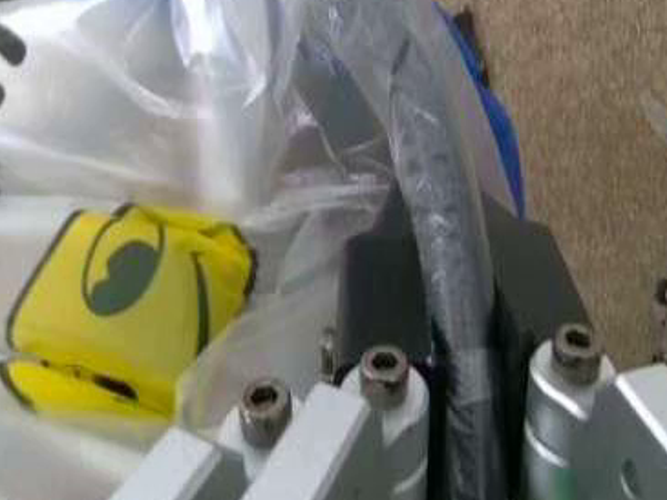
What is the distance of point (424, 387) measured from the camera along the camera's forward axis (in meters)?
0.091

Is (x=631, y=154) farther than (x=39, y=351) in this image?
Yes

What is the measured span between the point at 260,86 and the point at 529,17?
348mm

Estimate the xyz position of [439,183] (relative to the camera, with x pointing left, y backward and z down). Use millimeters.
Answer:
(-18, -102, -9)

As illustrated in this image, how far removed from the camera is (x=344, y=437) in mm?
76

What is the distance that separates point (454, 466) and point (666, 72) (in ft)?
1.153

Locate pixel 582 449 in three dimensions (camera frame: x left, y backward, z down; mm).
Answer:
(-37, -87, 22)

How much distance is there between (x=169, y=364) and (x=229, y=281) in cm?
2.0

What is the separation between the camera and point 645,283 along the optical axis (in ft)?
1.138

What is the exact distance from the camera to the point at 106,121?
0.155m

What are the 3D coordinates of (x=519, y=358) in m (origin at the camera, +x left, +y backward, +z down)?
(-0.030, -0.094, 0.013)

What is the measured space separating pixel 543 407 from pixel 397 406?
2.2 cm

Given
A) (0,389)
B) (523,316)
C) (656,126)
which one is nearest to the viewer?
(523,316)

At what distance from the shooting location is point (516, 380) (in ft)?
0.312

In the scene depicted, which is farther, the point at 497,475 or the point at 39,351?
the point at 39,351

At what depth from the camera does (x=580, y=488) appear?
0.293 feet

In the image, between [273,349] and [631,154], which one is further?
[631,154]

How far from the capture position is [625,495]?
8.0cm

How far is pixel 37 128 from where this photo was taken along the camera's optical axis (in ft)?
0.517

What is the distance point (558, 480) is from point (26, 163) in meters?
0.140

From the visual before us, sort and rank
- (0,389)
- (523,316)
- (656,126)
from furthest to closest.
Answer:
1. (656,126)
2. (0,389)
3. (523,316)

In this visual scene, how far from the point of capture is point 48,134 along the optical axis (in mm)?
157

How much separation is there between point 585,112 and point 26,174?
0.347 meters
